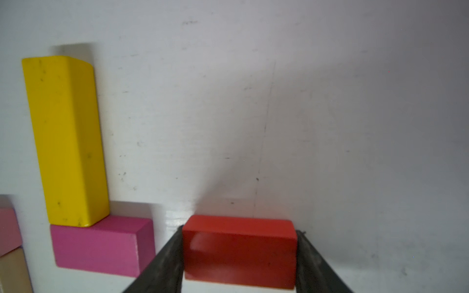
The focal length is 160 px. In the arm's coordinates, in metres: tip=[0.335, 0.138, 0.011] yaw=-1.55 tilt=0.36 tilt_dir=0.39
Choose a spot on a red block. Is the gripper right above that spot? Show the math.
Red block: at (237, 250)
Going straight down, the gripper lands at: (243, 241)
Gap right in the picture ≈ -0.002 m
Gap up in the picture ≈ 0.002 m
Picture right, in the arm's axes = (cos(yaw), sin(yaw)) = (cos(-1.55), sin(-1.55)) = (0.021, -1.000)
Picture up, in the arm's axes = (-sin(yaw), cos(yaw)) = (1.000, 0.021)
Move = gap right × picture right + gap up × picture up = -0.002 × (0.021, -1.000) + 0.002 × (1.000, 0.021) = (0.002, 0.002) m
Target = tip + move = (0.335, 0.138) + (0.002, 0.002) = (0.337, 0.140) m
Distance to move = √(0.002² + 0.002²) = 0.003 m
Lined up (within 0.02 m)? 0.003 < 0.02, so yes
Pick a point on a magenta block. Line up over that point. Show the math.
Magenta block: at (110, 247)
Going straight down, the gripper lands at: (243, 241)
Gap right in the picture ≈ -0.079 m
Gap up in the picture ≈ -0.007 m
Picture right, in the arm's axes = (cos(yaw), sin(yaw)) = (cos(-1.55), sin(-1.55)) = (0.021, -1.000)
Picture up, in the arm's axes = (-sin(yaw), cos(yaw)) = (1.000, 0.021)
Move = gap right × picture right + gap up × picture up = -0.079 × (0.021, -1.000) + (-0.007) × (1.000, 0.021) = (-0.009, 0.079) m
Target = tip + move = (0.335, 0.138) + (-0.009, 0.079) = (0.326, 0.217) m
Distance to move = √((-0.009)² + 0.079²) = 0.080 m
Lined up before moving (within 0.02 m)? 0.080 ≥ 0.02, so no
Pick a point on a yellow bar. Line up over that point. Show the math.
Yellow bar: at (59, 77)
Going straight down, the gripper lands at: (243, 241)
Gap right in the picture ≈ -0.098 m
Gap up in the picture ≈ 0.084 m
Picture right, in the arm's axes = (cos(yaw), sin(yaw)) = (cos(-1.55), sin(-1.55)) = (0.021, -1.000)
Picture up, in the arm's axes = (-sin(yaw), cos(yaw)) = (1.000, 0.021)
Move = gap right × picture right + gap up × picture up = -0.098 × (0.021, -1.000) + 0.084 × (1.000, 0.021) = (0.082, 0.100) m
Target = tip + move = (0.335, 0.138) + (0.082, 0.100) = (0.417, 0.238) m
Distance to move = √(0.082² + 0.100²) = 0.129 m
Lined up before moving (within 0.02 m)? 0.129 ≥ 0.02, so no
